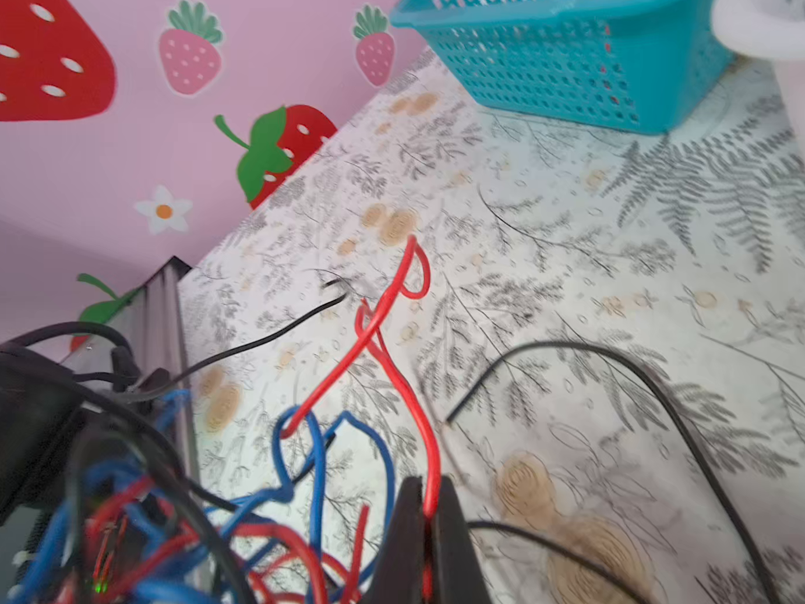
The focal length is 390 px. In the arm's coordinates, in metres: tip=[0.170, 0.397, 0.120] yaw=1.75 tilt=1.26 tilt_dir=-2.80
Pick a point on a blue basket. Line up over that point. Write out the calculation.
Blue basket: pixel (615, 59)
Going straight down, the gripper lands at: (540, 570)
Gap right in the image ≈ 0.107 m
Gap up in the image ≈ 0.202 m
Image right, in the arm's axes = (cos(yaw), sin(yaw)) = (cos(1.75), sin(1.75)) = (-0.178, 0.984)
Image up, in the arm's axes = (-sin(yaw), cos(yaw)) = (-0.984, -0.178)
Move = gap right × image right + gap up × image up = 0.107 × (-0.178, 0.984) + 0.202 × (-0.984, -0.178) = (-0.218, 0.069) m
Target = tip + move = (0.170, 0.397) + (-0.218, 0.069) = (-0.048, 0.466) m
Length of the move = √((-0.218)² + 0.069²) = 0.229 m
Lined up before the move (within 0.02 m)? 0.229 ≥ 0.02, so no
